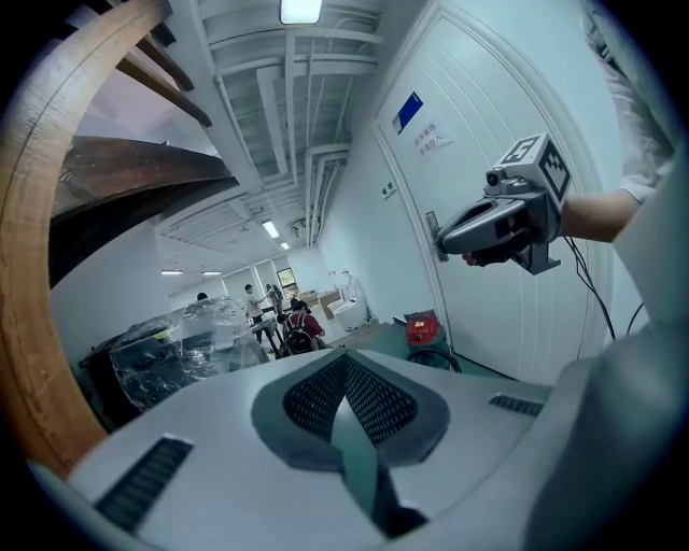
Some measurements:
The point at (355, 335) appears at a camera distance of 2.7 metres.
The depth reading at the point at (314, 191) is 2.4 metres.
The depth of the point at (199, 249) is 3.1 metres.
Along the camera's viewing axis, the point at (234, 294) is 4.6 metres out.
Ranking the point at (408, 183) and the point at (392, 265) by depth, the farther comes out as the point at (392, 265).
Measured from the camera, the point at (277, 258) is 4.7 metres away.
